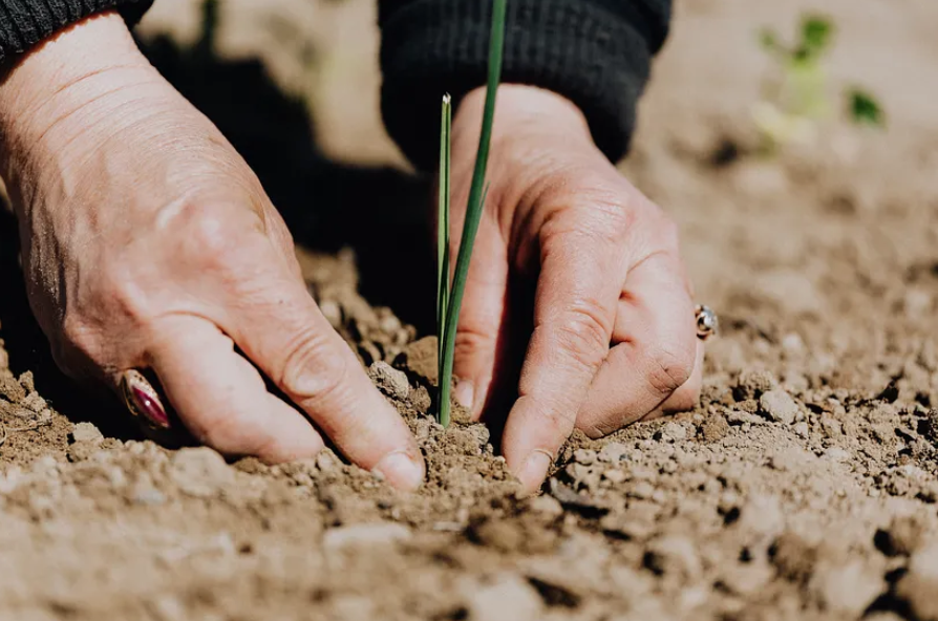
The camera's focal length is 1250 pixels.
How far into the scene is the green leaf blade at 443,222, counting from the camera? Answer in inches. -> Around 12.5 inches
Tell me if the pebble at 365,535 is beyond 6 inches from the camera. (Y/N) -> Y
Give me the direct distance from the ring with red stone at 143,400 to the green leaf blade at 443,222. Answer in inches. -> Around 3.4 inches
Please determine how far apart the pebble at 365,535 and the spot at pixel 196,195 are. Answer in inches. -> Around 3.7 inches
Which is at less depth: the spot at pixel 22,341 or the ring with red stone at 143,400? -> The ring with red stone at 143,400
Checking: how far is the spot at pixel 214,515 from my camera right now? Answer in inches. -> Around 11.1 inches
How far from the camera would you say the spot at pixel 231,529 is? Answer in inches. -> Around 11.0 inches
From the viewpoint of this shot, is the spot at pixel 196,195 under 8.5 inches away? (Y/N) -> N
